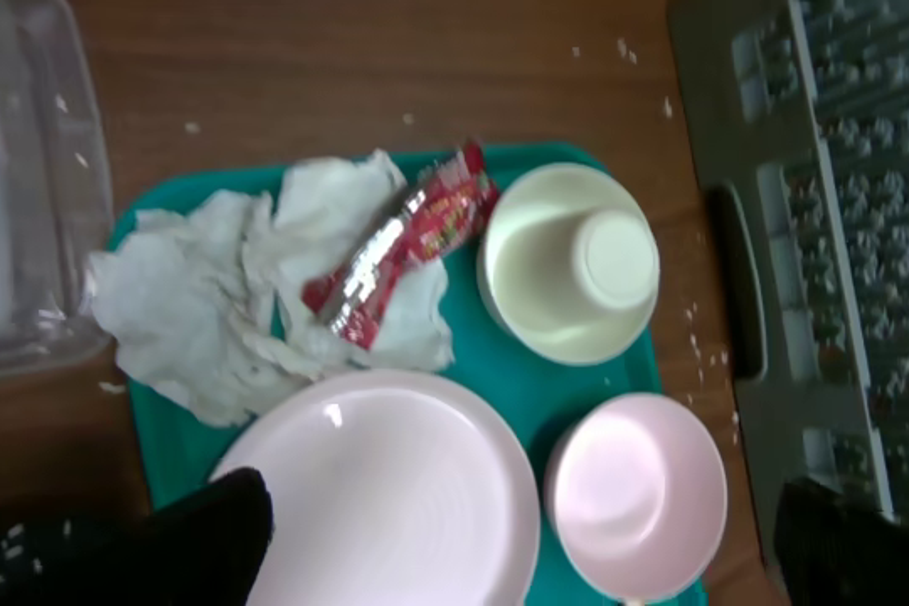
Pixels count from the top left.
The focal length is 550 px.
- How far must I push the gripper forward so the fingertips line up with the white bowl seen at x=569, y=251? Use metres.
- Something like 0.200 m.
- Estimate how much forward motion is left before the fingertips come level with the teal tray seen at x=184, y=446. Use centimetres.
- Approximately 14.3 cm.
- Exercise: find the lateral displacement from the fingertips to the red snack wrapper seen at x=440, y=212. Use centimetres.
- Should be 4.8 cm to the left.
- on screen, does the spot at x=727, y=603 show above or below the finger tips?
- The spot at x=727, y=603 appears below the finger tips in the picture.
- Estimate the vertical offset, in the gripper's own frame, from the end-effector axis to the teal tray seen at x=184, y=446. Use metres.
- The up/down offset of the teal tray seen at x=184, y=446 from the tool axis, in the end effector's frame, is 0.113 m down.
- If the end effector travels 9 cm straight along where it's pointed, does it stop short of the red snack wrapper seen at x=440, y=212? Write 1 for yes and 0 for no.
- 1
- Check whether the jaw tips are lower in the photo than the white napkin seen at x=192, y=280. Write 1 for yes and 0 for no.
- 1.
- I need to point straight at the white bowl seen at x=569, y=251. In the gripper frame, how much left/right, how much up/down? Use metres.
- Move 0.023 m to the right and 0.029 m down.
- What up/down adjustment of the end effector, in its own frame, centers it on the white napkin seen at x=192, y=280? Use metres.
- It's 0.033 m down in the gripper's frame.
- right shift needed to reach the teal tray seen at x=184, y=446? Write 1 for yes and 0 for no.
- 0
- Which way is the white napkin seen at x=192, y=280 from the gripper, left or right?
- Pretty sure it's left.
